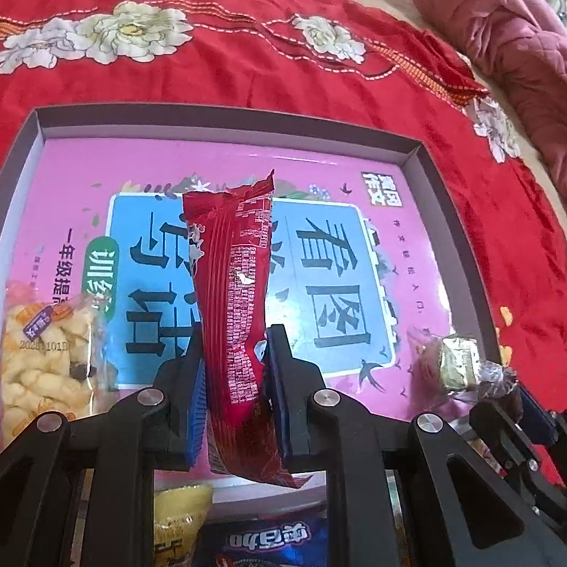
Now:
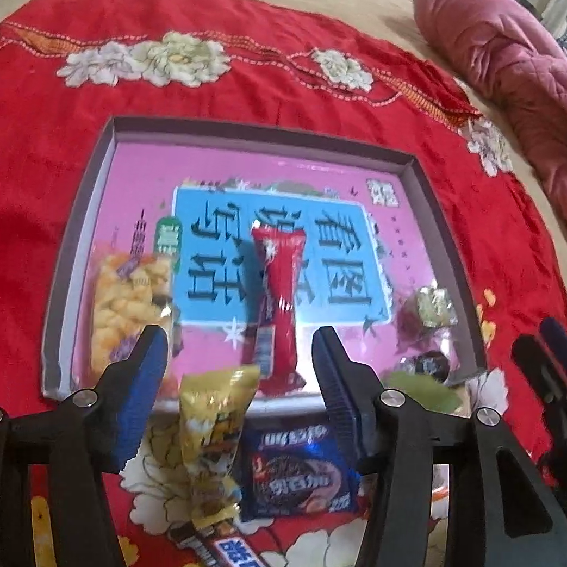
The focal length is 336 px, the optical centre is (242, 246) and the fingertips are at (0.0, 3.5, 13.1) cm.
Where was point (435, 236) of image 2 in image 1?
[447, 243]
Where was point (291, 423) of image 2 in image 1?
[263, 520]
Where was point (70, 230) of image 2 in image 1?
out of view
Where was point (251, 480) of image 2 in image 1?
out of view
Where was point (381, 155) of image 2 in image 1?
[379, 141]
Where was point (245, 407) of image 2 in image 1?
[196, 527]
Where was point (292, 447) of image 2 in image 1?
[264, 551]
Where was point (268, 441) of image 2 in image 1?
[234, 542]
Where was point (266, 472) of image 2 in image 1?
out of view
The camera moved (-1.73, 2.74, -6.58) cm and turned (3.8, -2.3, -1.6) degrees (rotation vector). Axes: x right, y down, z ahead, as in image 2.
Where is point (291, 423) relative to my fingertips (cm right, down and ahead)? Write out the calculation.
Same point in image 1: (263, 520)
Lens distortion: too large to triangulate
Depth by eye ≈ 16.8 cm
Right of the camera ≈ 2.7 cm
Down from the camera ≈ 9.9 cm
Offset = (right, down, depth) − fingertips = (2.7, 9.9, 16.8) − (0.0, 3.5, 13.1) = (2.7, 6.4, 3.7) cm
If I closed now, would that point be between the fingertips? no
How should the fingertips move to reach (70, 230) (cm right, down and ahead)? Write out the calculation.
Same point in image 1: out of view, so can't triangulate
Depth by eye ≈ 20.1 cm
Right of the camera ≈ -11.3 cm
Down from the camera ≈ -1.0 cm
Offset = (right, down, depth) − fingertips = (-11.3, -1.0, 20.1) − (0.0, 3.5, 13.1) = (-11.3, -4.5, 7.0) cm
If I closed now, would that point be between the fingertips? no
